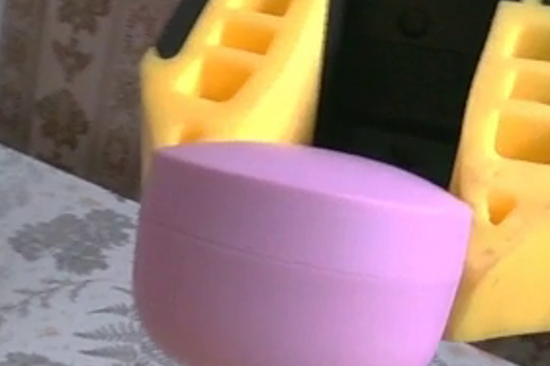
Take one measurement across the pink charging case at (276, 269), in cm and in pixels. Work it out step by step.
Actual size ≈ 3.6 cm
Endpoints: (137, 242), (450, 304)
Size in pixels = √((450 − 137)² + (304 − 242)²) = 319 px
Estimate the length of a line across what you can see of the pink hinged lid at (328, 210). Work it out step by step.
Actual size ≈ 3.6 cm
Endpoints: (149, 174), (466, 238)
Size in pixels = √((466 − 149)² + (238 − 174)²) = 323 px
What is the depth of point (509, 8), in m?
0.136
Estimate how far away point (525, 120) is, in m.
0.120
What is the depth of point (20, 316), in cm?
59.2
